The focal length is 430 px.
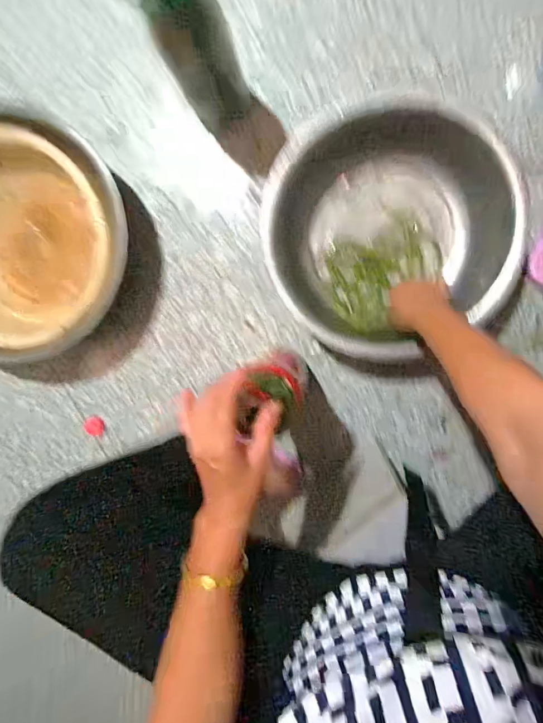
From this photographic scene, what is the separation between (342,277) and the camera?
704 millimetres

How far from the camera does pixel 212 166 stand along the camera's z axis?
2.360 feet

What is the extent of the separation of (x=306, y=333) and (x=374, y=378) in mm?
137

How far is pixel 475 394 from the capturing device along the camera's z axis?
39.0 cm

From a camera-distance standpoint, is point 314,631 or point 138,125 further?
point 138,125

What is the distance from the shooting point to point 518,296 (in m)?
0.697

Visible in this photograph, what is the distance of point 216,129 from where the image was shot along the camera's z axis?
64.5cm

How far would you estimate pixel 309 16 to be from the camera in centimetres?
66.7

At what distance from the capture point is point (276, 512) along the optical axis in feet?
2.277

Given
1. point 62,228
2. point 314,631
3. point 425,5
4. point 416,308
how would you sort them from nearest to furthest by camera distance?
point 314,631
point 416,308
point 425,5
point 62,228

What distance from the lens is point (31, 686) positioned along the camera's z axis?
1156 millimetres

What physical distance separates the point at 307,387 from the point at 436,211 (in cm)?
34.6

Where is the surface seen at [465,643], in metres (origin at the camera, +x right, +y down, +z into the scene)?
(0.119, 0.173, 0.267)

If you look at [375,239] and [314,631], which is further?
[375,239]

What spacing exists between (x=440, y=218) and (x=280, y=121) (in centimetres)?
29.4

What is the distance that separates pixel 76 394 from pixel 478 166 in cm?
74.7

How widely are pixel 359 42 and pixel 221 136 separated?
0.862 feet

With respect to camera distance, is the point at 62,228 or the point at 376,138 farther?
the point at 62,228

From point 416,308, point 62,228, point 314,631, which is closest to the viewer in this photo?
point 314,631

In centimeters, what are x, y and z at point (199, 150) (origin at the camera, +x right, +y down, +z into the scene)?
(-11.8, -34.9, 71.6)

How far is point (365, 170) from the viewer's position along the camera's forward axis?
2.240ft

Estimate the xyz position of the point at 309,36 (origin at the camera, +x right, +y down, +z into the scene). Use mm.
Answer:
(59, -504, 672)

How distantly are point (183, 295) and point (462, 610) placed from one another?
57.7 cm
